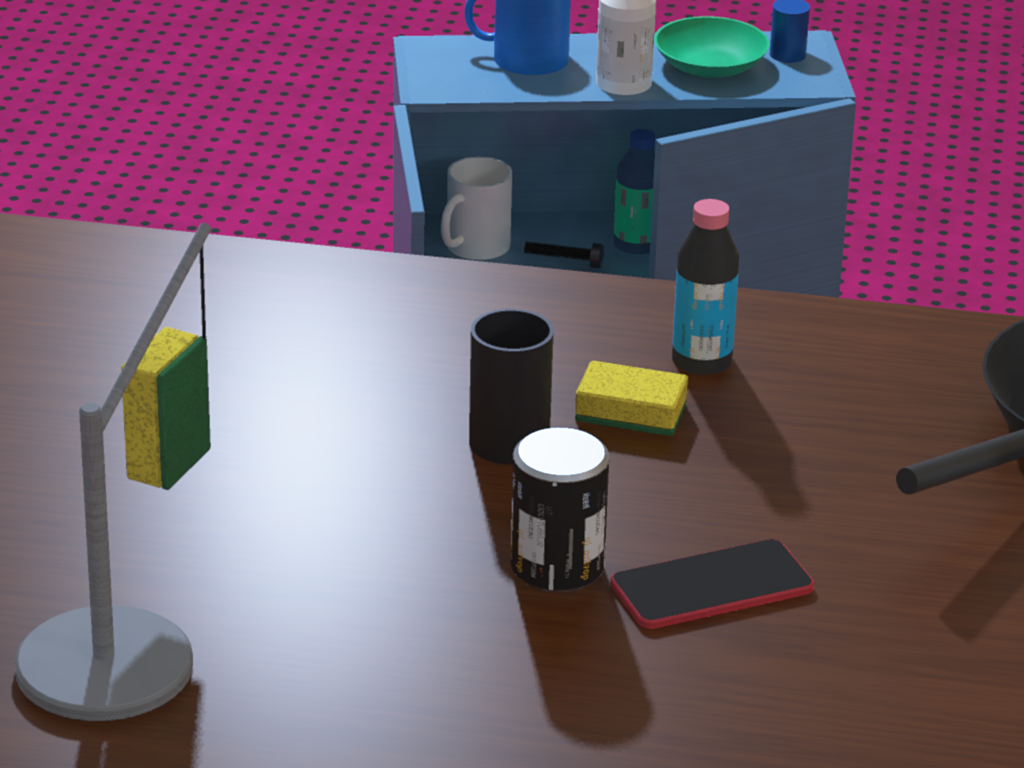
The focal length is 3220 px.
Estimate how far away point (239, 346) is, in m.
2.81
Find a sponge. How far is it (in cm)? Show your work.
Pixel: (631, 398)
Endpoints: (577, 389), (684, 406)
Span in the image = √((684 − 577)² + (406 − 389)²) = 108 px
Real span ≈ 9.1 cm
Distance from the camera = focal length × real span ÷ span in the image = 3220 × 9.1 ÷ 108 = 271.3 cm
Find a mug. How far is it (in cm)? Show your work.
Pixel: (509, 381)
Endpoints: (507, 464), (513, 309)
Span in the image = √((513 − 507)² + (464 − 309)²) = 155 px
Real span ≈ 12.8 cm
Distance from the camera = focal length × real span ÷ span in the image = 3220 × 12.8 ÷ 155 = 265.9 cm
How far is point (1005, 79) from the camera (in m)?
5.42
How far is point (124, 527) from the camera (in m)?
2.57
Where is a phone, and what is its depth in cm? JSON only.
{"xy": [711, 583], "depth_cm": 251.1}
